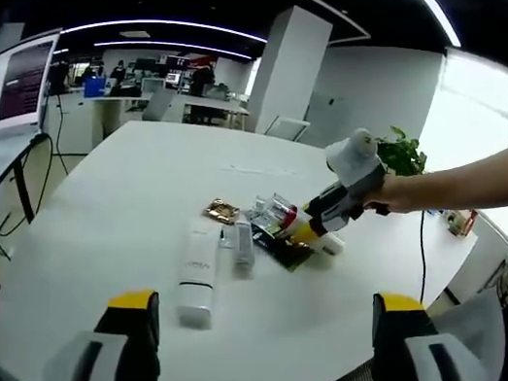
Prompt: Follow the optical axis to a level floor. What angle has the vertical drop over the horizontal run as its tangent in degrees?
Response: 26

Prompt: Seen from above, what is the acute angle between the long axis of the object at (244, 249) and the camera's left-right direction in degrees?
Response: 88

